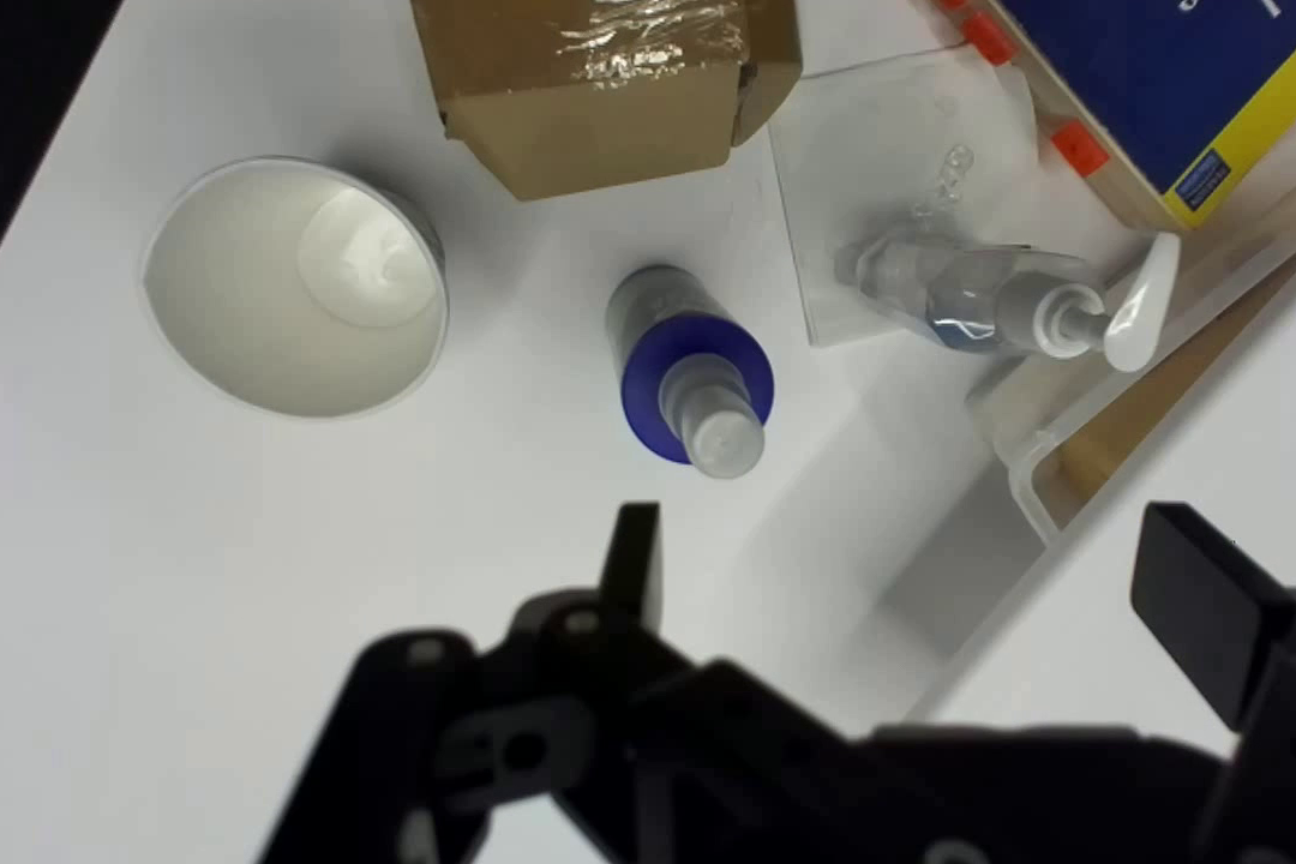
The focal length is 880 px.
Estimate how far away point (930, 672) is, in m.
0.516
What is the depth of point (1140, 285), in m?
0.272
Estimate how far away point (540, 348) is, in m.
0.416
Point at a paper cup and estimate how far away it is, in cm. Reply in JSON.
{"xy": [294, 280], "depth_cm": 36.6}
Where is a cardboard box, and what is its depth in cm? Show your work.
Pixel: (598, 91)
Edge pixels: (436, 100), (784, 100)
Span in the image = 784 - 436 = 348 px
Physical span ~ 13.9 cm
Distance = focal length * physical span / span in the image = 880 * 13.9 / 348 = 35.1 cm
